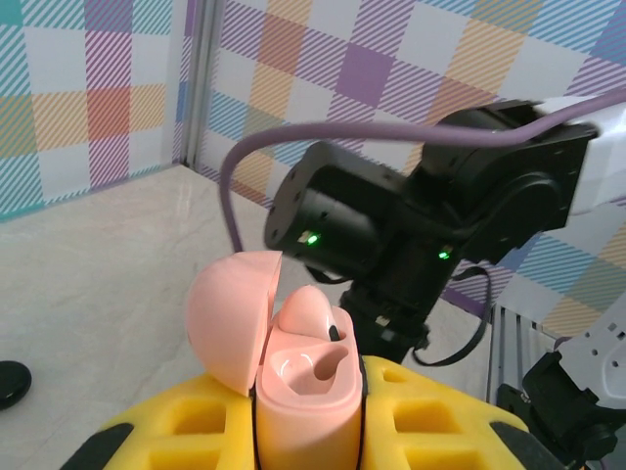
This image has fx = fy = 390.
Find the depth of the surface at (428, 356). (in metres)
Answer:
The z-distance from the camera to the surface at (428, 356) is 0.563m.
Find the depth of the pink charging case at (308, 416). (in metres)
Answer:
The z-distance from the camera to the pink charging case at (308, 416) is 0.062m.
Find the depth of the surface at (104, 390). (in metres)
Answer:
The z-distance from the camera to the surface at (104, 390) is 0.391m.
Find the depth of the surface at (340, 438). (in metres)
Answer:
The z-distance from the camera to the surface at (340, 438) is 0.064m.
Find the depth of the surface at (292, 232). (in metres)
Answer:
The z-distance from the camera to the surface at (292, 232) is 0.207m.
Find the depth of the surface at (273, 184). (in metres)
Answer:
The z-distance from the camera to the surface at (273, 184) is 0.859m.
